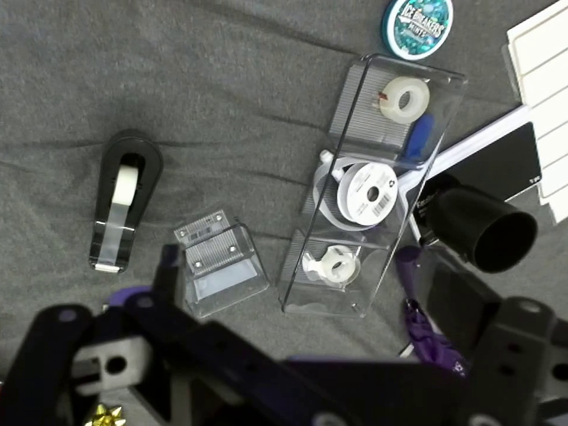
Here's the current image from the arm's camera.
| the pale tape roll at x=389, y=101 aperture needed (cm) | 6 |
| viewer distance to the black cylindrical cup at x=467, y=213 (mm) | 528 |
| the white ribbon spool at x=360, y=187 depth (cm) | 56 |
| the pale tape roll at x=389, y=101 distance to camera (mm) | 535 |
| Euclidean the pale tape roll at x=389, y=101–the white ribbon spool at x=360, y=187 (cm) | 11 |
